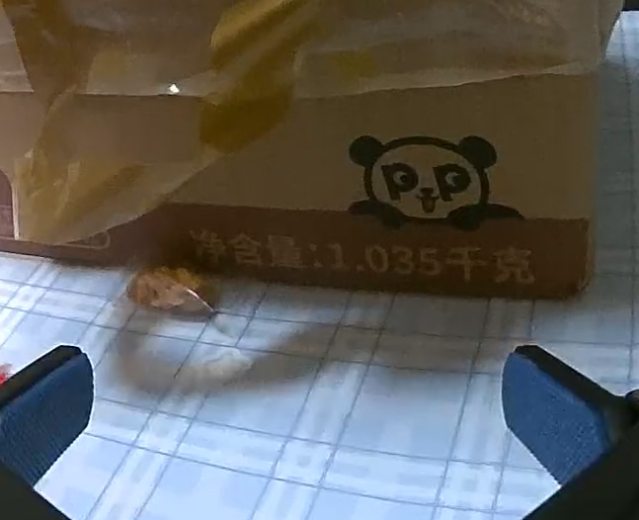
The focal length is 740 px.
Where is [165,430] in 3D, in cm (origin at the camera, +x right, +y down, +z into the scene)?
(-5.0, 5.7, 23.5)

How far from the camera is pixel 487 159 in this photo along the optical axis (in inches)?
8.43

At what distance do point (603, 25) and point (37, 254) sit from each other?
26.4cm

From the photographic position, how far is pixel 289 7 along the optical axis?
171 mm

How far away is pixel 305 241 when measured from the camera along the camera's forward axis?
0.852 feet

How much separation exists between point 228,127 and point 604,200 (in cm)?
15.5

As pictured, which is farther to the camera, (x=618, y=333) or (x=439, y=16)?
(x=618, y=333)

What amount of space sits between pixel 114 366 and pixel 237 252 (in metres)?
0.06

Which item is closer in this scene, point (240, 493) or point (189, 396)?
point (240, 493)

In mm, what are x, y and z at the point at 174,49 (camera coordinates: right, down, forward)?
(-45, -65, 219)

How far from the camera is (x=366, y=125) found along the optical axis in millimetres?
219

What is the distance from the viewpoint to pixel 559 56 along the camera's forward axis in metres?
0.19

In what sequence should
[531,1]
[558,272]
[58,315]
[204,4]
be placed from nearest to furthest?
[531,1] → [204,4] → [558,272] → [58,315]

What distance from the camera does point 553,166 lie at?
20.9 cm

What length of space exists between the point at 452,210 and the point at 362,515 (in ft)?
0.32

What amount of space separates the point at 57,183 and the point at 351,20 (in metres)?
0.10

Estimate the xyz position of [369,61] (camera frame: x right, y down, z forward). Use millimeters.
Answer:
(14, -55, 201)

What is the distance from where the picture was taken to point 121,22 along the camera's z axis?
22.1 centimetres

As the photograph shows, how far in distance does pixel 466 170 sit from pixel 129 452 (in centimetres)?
14.0

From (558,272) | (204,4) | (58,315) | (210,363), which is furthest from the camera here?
(58,315)

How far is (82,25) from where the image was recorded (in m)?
0.23

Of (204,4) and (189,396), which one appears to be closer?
(204,4)

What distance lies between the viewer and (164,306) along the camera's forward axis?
11.19 inches
